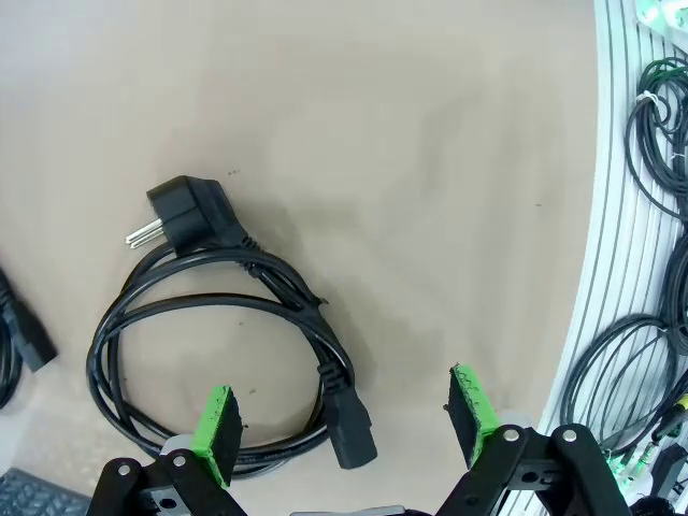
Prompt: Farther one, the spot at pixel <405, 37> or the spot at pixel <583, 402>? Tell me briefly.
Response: The spot at pixel <583, 402> is further away.

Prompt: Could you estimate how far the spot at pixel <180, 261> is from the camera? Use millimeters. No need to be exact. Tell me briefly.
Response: Approximately 176 mm.

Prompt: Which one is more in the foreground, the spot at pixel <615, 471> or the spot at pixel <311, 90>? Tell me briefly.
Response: The spot at pixel <311, 90> is closer.

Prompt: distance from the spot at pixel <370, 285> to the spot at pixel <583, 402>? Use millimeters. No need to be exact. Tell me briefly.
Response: It comes to 409 mm.

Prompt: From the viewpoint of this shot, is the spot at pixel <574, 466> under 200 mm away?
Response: Yes

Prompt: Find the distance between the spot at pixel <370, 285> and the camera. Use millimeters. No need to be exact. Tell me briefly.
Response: The camera is 215 mm from the spot at pixel <370, 285>.

